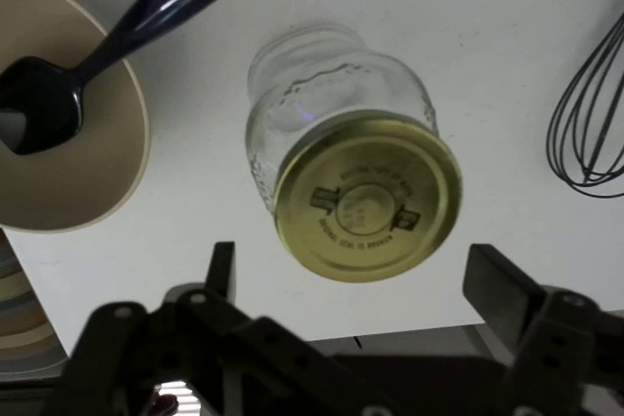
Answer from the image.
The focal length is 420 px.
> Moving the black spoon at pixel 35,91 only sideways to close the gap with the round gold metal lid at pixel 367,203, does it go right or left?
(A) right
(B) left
(A)
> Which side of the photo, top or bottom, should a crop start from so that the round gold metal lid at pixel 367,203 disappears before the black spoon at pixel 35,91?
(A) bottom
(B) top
(A)
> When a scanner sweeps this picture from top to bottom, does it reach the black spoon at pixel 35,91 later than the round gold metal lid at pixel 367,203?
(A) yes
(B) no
(B)
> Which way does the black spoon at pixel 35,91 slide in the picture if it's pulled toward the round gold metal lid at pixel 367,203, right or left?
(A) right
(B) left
(A)
